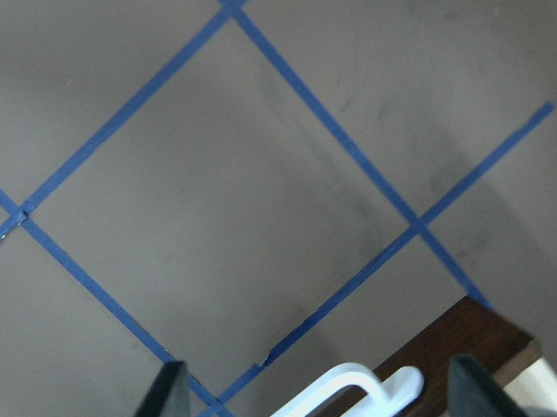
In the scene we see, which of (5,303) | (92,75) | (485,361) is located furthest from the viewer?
(5,303)

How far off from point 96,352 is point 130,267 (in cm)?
8.5

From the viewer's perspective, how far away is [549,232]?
0.385 meters

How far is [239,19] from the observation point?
343 millimetres

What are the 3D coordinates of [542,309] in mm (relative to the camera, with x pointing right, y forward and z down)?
(249, 397, 96)

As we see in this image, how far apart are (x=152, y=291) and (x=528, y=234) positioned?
1.121ft

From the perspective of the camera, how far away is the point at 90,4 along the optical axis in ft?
1.101

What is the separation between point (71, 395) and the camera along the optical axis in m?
0.385

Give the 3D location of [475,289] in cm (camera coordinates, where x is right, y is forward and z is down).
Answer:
(18.1, 39.0, 7.5)

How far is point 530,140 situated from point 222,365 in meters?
0.341

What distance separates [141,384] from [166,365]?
0.283 meters

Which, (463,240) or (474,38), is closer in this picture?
(474,38)

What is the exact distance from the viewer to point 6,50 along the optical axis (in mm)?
338

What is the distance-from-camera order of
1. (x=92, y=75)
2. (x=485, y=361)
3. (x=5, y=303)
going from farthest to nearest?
(x=5, y=303) > (x=92, y=75) > (x=485, y=361)

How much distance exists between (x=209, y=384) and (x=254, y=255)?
12.8cm

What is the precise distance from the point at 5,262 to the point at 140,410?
317 millimetres

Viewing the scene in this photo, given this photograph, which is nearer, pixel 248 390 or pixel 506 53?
pixel 506 53

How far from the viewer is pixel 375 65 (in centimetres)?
35.4

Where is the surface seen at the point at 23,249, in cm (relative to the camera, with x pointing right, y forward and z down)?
(-21.5, 36.3, 3.5)

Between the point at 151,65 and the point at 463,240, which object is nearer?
the point at 151,65

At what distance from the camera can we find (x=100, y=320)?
376 millimetres

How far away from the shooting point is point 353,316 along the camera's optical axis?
15.27 inches

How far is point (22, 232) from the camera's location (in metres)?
0.361
